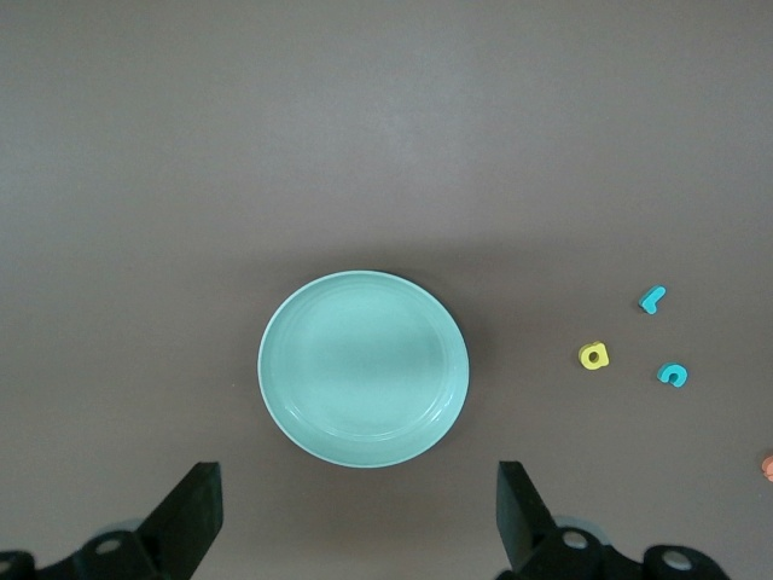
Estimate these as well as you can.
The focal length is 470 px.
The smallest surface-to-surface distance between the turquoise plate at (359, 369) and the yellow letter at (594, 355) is 11 centimetres.
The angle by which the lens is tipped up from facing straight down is 13°.
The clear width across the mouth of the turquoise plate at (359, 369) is 19 centimetres.
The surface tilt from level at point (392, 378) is 2°.
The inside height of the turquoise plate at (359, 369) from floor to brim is 2 centimetres.
